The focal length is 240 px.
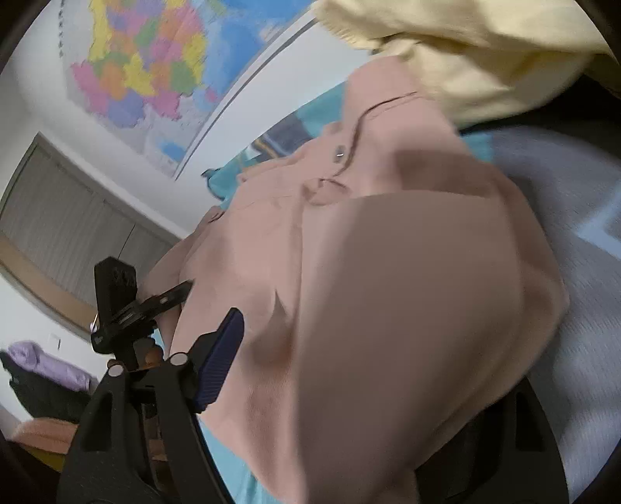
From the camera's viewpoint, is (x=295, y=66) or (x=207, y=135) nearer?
(x=295, y=66)

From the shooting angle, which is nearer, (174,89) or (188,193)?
(174,89)

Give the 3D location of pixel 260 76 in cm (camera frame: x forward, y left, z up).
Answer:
(28.0, 7.5, 26.9)

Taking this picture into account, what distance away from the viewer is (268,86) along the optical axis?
0.295 metres

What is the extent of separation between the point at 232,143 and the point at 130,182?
2.905ft

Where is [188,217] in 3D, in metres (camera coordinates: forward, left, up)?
(1.062, 0.596, 0.193)

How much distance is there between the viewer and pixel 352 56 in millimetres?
214

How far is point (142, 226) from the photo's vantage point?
3.902 ft

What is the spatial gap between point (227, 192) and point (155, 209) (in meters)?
0.906

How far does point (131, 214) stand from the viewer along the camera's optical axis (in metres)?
1.141

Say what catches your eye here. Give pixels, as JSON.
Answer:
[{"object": "grey door", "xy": [65, 232]}, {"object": "pale yellow garment", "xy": [484, 58]}, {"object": "coloured wall map", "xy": [147, 65]}]

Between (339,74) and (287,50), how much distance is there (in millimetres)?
77

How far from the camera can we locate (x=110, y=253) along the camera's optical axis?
1.069 m

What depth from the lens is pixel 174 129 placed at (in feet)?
1.471

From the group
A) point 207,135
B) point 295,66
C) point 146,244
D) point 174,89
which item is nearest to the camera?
point 295,66

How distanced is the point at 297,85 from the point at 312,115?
2.16 inches

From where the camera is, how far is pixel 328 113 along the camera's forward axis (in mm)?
307

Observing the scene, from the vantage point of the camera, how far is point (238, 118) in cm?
37.6
